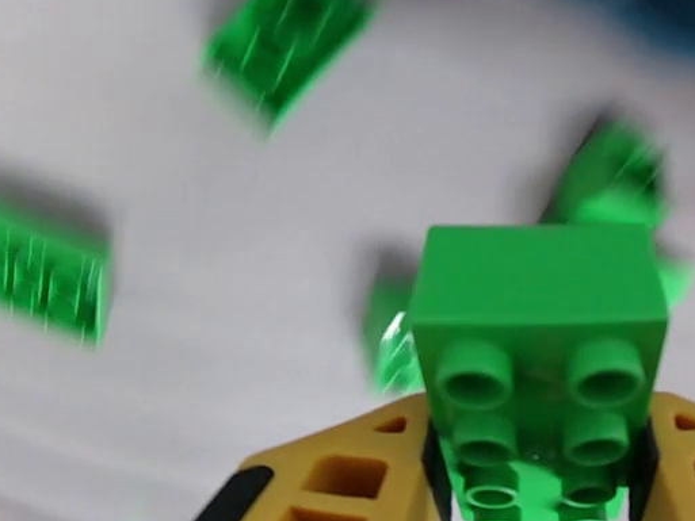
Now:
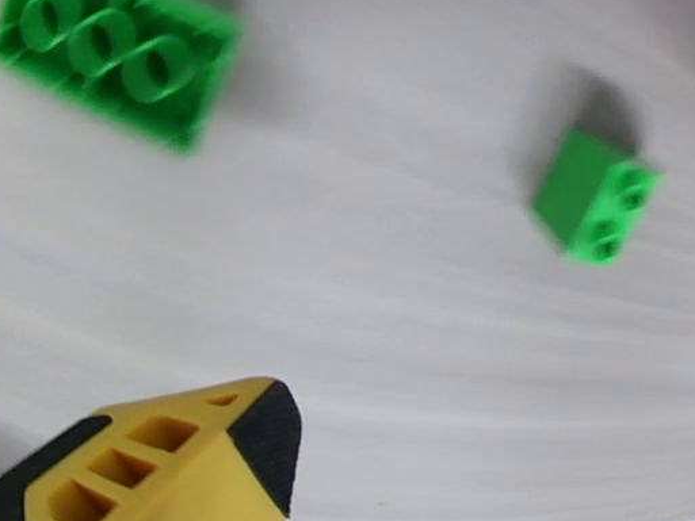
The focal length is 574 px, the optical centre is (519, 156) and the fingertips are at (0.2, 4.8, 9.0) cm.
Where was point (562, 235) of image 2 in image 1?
[372, 357]
